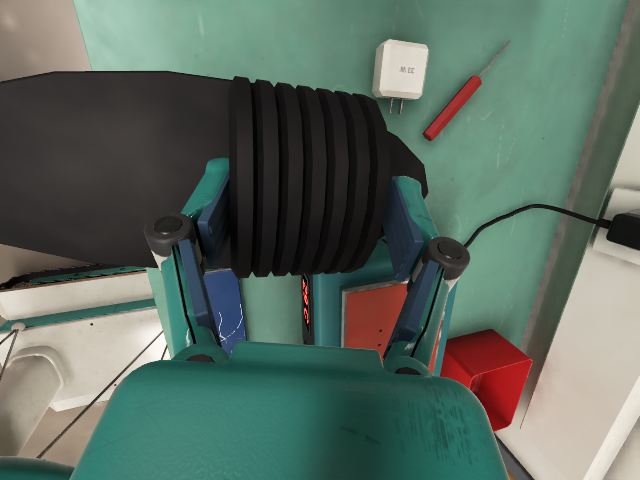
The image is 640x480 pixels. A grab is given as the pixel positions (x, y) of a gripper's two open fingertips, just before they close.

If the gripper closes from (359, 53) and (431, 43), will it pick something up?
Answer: Yes

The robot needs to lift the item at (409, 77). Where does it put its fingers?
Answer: [[358, 81], [431, 67]]

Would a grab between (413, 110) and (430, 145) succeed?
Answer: No

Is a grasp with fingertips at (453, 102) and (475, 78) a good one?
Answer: No

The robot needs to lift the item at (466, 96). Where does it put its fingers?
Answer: [[456, 78], [471, 102]]

